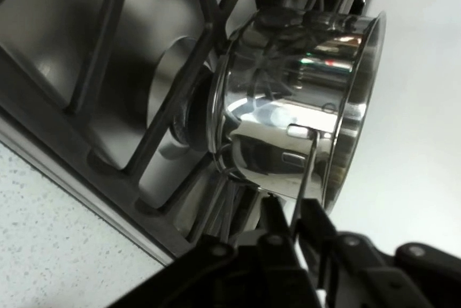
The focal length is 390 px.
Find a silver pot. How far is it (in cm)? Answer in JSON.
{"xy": [297, 66], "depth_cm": 29.2}
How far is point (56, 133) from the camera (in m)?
0.19
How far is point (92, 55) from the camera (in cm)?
19.2
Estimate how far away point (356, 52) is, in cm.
28.2
